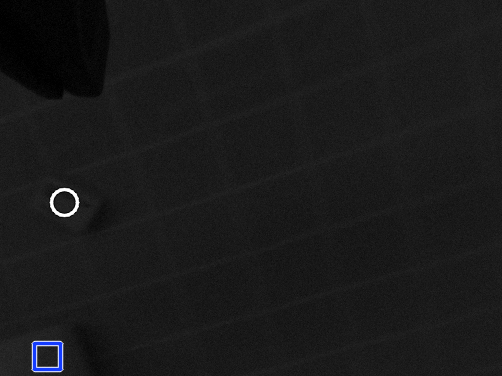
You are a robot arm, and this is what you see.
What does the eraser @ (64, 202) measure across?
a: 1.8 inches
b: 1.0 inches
b
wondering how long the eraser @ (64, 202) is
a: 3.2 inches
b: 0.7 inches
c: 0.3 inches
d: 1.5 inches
d
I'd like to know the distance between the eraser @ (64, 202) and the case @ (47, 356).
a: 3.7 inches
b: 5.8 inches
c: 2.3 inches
a
